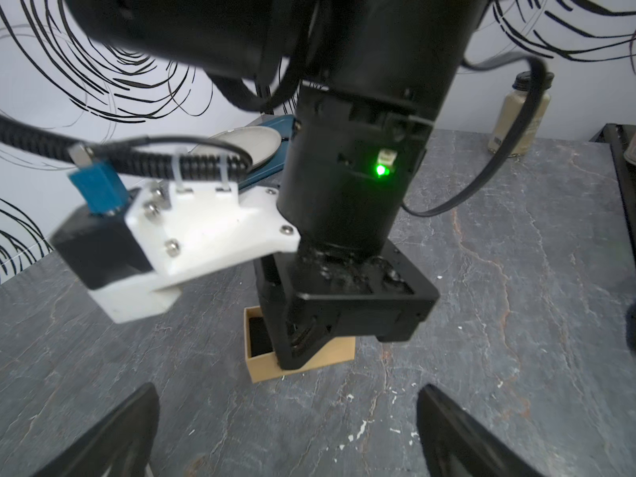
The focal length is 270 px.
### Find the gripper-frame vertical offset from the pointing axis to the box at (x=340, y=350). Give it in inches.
3.7 in down

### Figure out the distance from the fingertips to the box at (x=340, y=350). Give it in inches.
roughly 5.7 in

